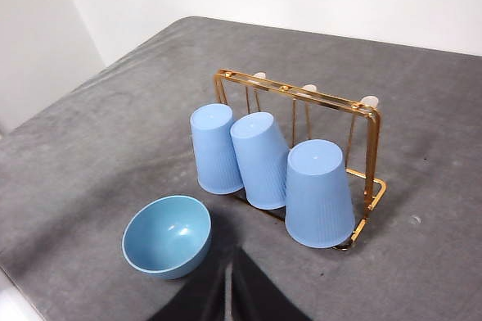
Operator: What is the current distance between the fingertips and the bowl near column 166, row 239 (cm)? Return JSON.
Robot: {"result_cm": 42.7}
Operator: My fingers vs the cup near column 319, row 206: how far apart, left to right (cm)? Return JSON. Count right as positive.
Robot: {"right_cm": 9.9}
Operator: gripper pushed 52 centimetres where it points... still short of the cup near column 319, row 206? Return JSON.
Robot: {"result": false}
